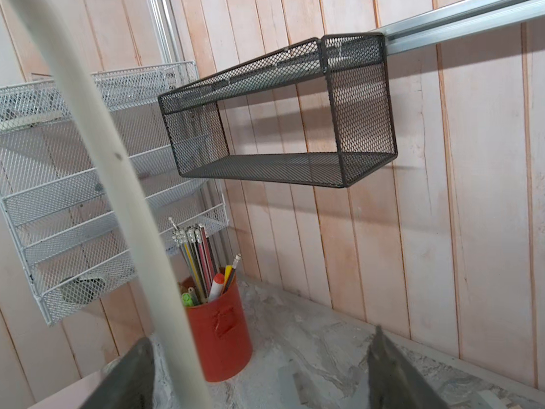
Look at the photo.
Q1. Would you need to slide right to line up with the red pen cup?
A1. no

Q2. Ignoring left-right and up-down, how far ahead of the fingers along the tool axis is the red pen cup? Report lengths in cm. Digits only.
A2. 25.3

